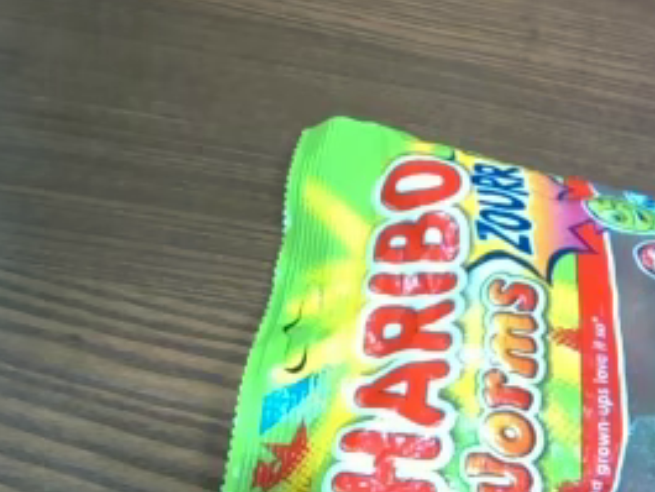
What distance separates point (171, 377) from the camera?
21.1 cm
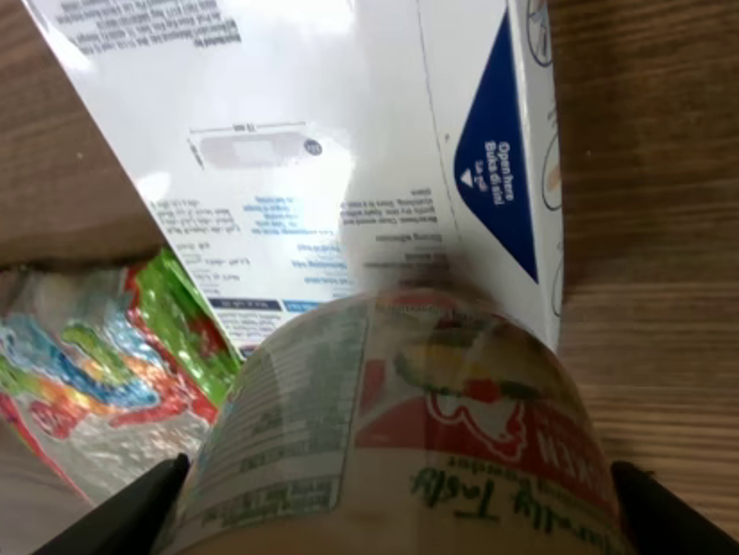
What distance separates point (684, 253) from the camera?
11.7 cm
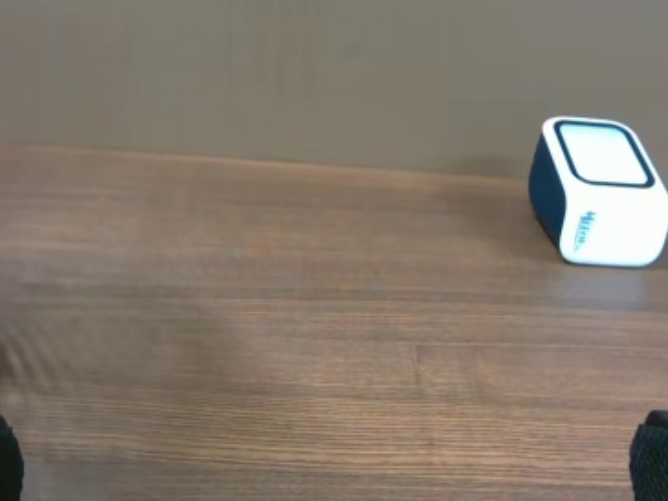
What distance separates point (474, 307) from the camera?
42.9 cm
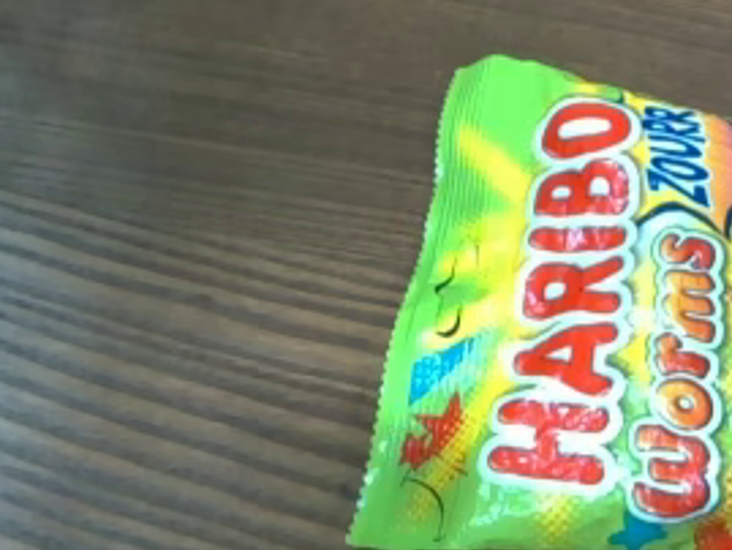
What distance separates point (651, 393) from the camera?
18.1 cm
